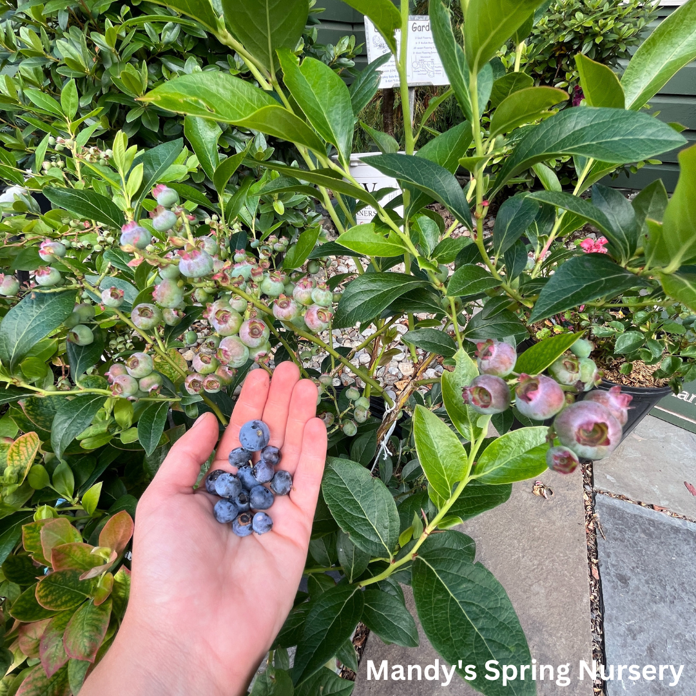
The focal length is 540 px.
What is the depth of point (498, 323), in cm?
51.9
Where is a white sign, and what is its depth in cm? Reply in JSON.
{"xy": [415, 57], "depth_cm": 154.0}
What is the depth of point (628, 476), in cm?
108.2
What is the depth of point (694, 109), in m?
1.84
